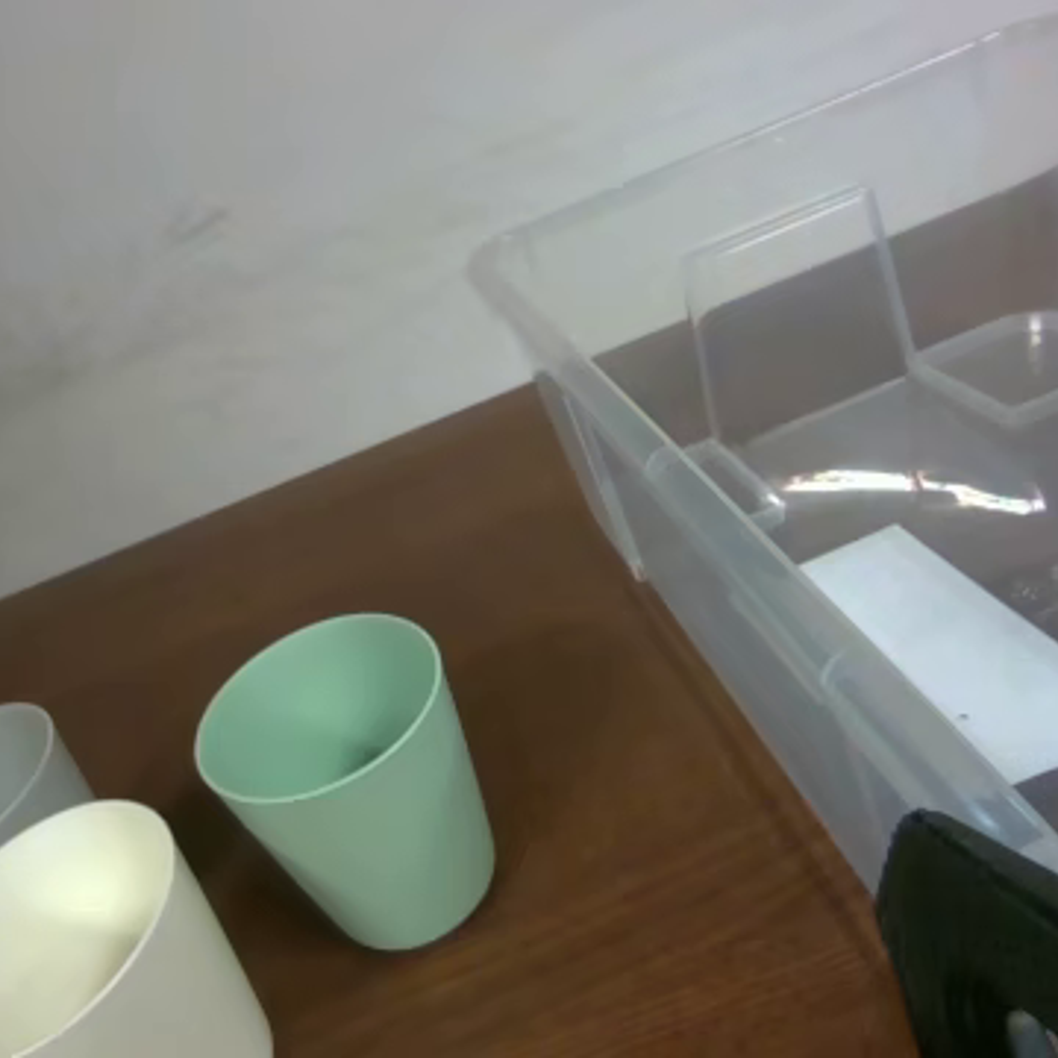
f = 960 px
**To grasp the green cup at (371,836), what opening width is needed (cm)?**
6.4 cm

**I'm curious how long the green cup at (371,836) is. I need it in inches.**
4.0 in

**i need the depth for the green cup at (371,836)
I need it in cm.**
25.7 cm

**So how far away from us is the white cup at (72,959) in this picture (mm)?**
283 mm

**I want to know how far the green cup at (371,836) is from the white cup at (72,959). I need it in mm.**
106 mm

